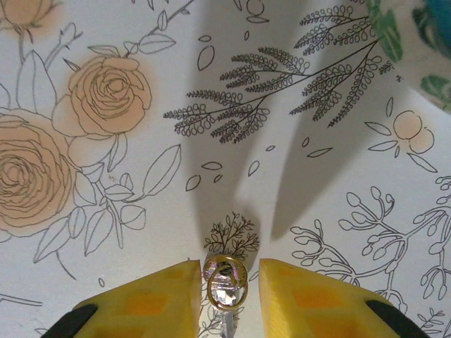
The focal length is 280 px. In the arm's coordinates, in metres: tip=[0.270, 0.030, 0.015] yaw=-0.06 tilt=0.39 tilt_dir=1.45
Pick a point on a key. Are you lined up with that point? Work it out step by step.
Key: pixel (224, 299)
Spot straight below the gripper: (231, 273)
Error right in the image ≈ -0.002 m
Error up in the image ≈ -0.009 m
Image right, in the arm's axes = (cos(yaw), sin(yaw)) = (cos(-0.06), sin(-0.06)) = (0.998, -0.060)
Image up, in the arm's axes = (-sin(yaw), cos(yaw)) = (0.060, 0.998)
Move = error right × image right + error up × image up = -0.002 × (0.998, -0.060) + (-0.009) × (0.060, 0.998) = (-0.003, -0.009) m
Target = tip + move = (0.270, 0.030) + (-0.003, -0.009) = (0.267, 0.021) m
Distance to move = √((-0.003)² + (-0.009)²) = 0.009 m
Lined up (within 0.02 m)? 0.009 < 0.02, so yes
